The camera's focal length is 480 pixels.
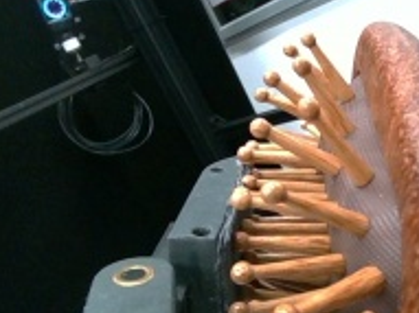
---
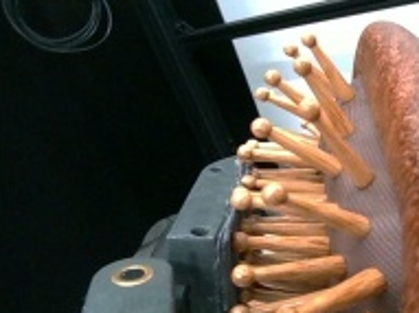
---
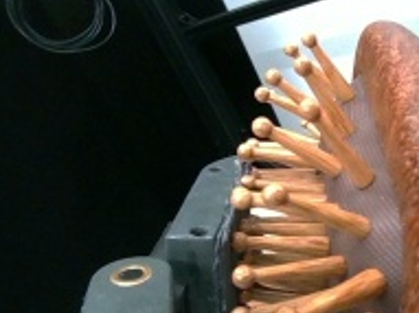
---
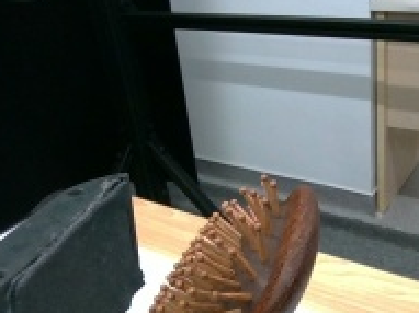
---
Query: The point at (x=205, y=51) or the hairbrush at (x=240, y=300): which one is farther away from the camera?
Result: The point at (x=205, y=51) is further.
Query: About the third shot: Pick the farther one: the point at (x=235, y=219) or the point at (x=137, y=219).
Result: The point at (x=137, y=219) is the farther one.
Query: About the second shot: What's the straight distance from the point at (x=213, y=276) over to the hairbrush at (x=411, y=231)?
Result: Best guess: 0.03 meters.
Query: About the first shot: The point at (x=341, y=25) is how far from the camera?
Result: It's 1.35 meters away.
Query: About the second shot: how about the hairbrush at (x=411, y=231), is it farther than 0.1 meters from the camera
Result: No
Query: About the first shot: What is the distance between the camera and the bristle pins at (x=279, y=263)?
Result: The bristle pins at (x=279, y=263) sits about 0.09 meters away.
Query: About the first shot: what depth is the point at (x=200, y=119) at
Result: Somewhere near 1.51 meters.
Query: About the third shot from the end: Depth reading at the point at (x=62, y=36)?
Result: It's roughly 1.40 meters from the lens.
